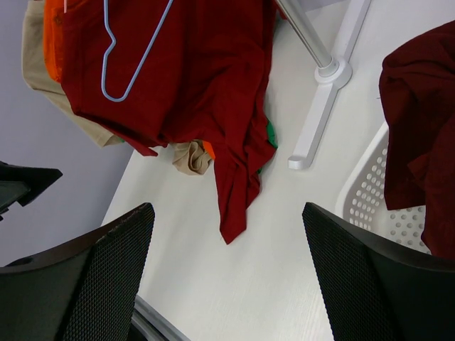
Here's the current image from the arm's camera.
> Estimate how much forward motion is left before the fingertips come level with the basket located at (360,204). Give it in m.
0.110 meters more.
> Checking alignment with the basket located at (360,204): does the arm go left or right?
Right, I think.
